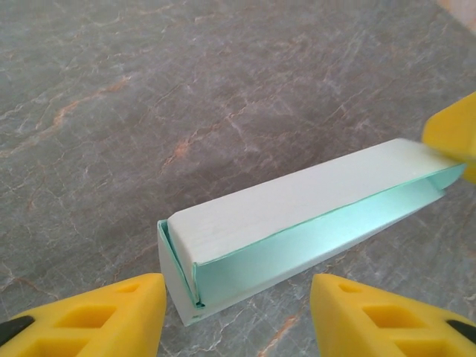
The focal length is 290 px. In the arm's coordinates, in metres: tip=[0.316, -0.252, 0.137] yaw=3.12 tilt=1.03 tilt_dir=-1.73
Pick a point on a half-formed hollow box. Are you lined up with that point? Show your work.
Half-formed hollow box: at (228, 247)
Where the gripper would land if it went straight down: (199, 327)
Offset right in the picture ≈ -0.003 m
Offset up in the picture ≈ 0.014 m
Picture right, in the arm's axes = (cos(yaw), sin(yaw)) = (cos(3.12), sin(3.12)) = (-1.000, 0.022)
Picture up, in the arm's axes = (-sin(yaw), cos(yaw)) = (-0.022, -1.000)
Move = offset right × picture right + offset up × picture up = -0.003 × (-1.000, 0.022) + 0.014 × (-0.022, -1.000) = (0.003, -0.014) m
Target = tip + move = (0.316, -0.252) + (0.003, -0.014) = (0.319, -0.266) m
Distance to move = √(0.003² + (-0.014)²) = 0.014 m
Lined up (within 0.02 m)? 0.014 < 0.02, so yes
